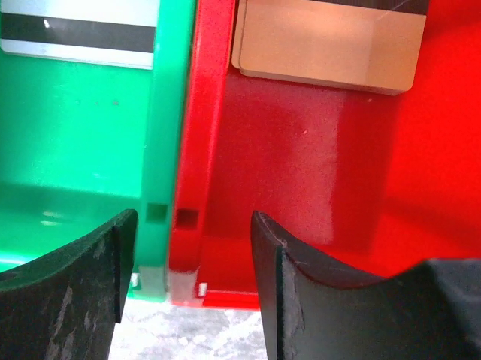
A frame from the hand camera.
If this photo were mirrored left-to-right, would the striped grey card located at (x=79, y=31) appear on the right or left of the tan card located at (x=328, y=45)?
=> right
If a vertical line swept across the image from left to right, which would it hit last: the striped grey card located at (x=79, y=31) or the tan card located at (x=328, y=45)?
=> the tan card
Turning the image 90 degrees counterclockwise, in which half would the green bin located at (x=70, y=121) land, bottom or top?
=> bottom
